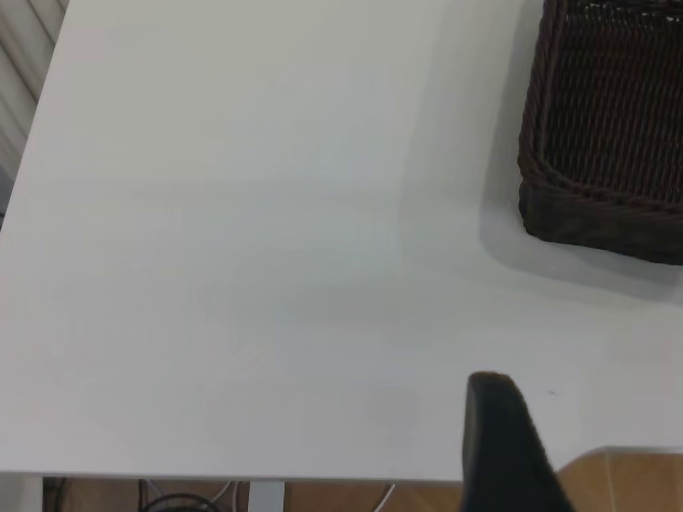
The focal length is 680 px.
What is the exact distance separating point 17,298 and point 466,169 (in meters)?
0.361

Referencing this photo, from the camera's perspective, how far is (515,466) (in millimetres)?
91

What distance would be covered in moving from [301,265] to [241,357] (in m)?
0.084

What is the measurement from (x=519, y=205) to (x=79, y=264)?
34.3cm

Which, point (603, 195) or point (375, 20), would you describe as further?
point (375, 20)

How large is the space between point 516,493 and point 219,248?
0.459 m

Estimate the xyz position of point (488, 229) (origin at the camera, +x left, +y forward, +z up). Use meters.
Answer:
(-0.115, 0.529, 0.021)

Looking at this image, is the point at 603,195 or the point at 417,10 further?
the point at 417,10

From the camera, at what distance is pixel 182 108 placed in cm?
58.9

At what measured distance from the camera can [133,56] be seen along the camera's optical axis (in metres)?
0.616

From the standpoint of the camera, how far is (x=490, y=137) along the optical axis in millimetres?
567

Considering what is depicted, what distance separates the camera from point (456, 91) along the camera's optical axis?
0.589 m

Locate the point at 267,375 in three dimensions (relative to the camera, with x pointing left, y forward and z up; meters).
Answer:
(0.053, 0.481, -0.085)

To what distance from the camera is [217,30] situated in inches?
24.69

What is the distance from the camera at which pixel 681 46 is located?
1.917ft

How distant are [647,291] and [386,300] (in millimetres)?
193

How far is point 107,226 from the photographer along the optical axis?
0.539m

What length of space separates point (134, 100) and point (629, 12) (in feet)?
1.438

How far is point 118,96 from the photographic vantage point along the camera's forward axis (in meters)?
0.596

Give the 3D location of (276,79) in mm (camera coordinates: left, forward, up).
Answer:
(57, 601, 156)
